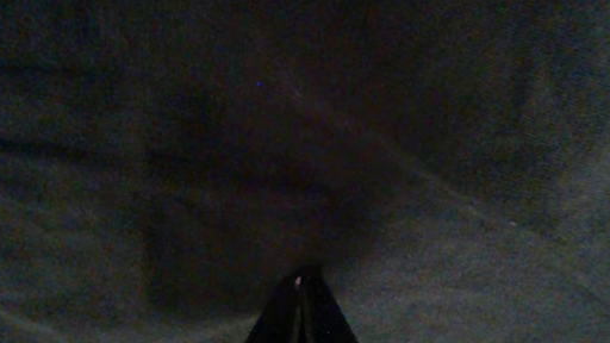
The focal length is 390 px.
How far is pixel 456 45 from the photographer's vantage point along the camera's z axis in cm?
7.6

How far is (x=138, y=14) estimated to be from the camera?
0.261 ft

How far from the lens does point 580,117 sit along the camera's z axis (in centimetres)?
7.7

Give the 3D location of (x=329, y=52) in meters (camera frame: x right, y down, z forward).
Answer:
(0.005, -0.024, 0.079)

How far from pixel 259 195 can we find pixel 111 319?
0.192 ft

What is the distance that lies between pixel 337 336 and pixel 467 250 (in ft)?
0.130

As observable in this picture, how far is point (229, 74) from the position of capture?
0.270 feet

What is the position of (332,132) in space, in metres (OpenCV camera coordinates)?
(0.006, -0.008, 0.084)

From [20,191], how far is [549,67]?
0.125 metres

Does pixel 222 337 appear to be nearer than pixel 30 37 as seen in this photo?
No

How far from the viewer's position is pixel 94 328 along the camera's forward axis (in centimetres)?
10.9

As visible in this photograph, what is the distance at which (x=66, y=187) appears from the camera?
96 millimetres

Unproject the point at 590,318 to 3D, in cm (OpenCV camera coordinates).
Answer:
(6.4, 3.3, 8.8)

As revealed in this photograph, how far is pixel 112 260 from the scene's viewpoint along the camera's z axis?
10.1 centimetres

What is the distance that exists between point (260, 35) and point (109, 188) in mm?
53

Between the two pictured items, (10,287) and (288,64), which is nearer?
(288,64)

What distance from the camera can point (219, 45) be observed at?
3.17 inches

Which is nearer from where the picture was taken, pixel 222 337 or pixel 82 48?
pixel 82 48

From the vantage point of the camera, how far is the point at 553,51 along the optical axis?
2.91 inches

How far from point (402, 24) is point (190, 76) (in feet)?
0.150

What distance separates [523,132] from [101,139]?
0.093 meters
